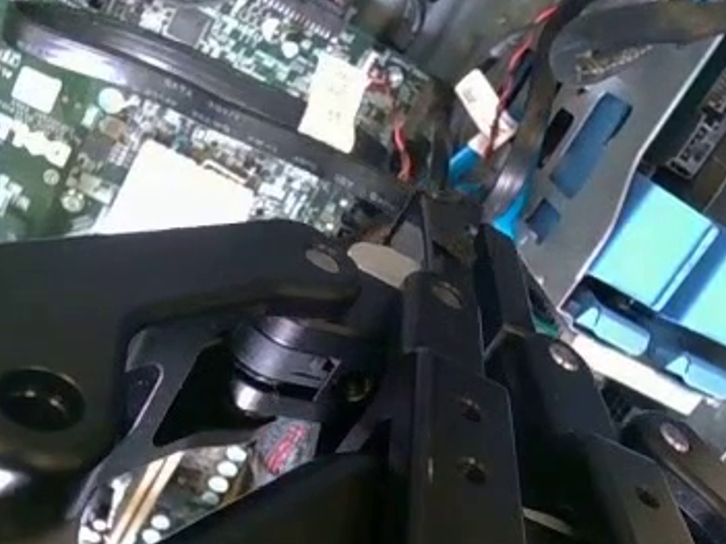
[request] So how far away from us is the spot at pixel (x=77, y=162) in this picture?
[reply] Close to 30.7cm.
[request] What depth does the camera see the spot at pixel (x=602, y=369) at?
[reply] 20.8cm.
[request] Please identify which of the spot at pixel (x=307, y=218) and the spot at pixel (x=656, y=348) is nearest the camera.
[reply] The spot at pixel (x=656, y=348).
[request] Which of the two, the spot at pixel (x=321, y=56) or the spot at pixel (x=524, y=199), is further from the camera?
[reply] I'd go with the spot at pixel (x=321, y=56).
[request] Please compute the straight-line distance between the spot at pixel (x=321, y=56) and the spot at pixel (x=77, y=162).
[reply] Straight line: 9.7cm.
